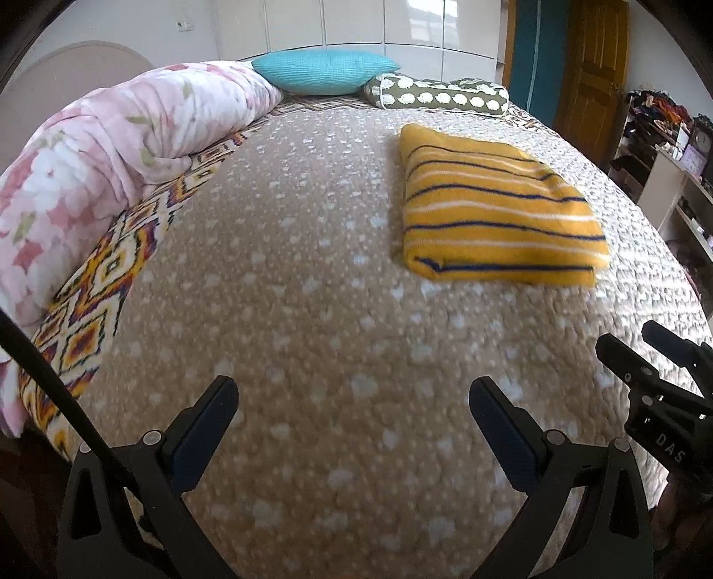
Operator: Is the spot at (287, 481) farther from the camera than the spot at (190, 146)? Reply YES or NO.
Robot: NO.
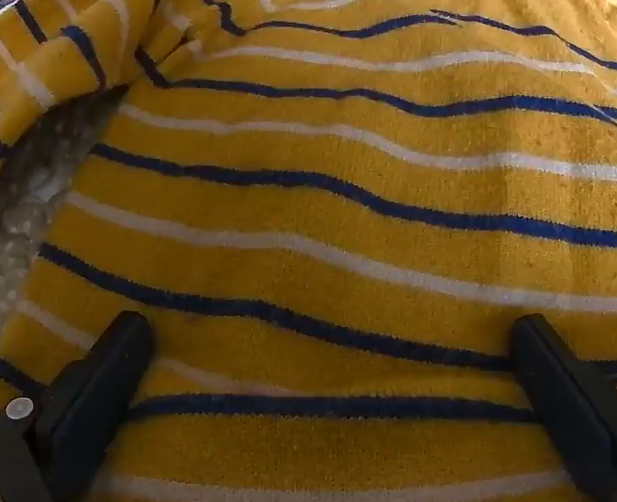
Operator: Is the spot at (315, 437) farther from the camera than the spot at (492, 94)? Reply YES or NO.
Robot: NO.
